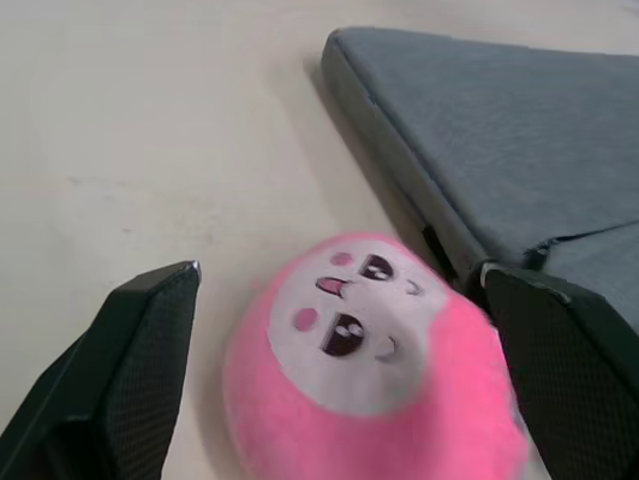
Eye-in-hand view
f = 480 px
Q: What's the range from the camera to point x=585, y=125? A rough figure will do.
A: About 11 in.
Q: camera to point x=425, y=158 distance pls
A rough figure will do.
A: It's about 9 in away.
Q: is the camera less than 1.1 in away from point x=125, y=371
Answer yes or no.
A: no
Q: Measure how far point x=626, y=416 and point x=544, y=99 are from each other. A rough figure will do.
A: 10 in
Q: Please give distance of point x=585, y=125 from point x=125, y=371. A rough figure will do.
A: About 11 in, straight-line.
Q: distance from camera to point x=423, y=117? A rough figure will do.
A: 10 in, roughly.
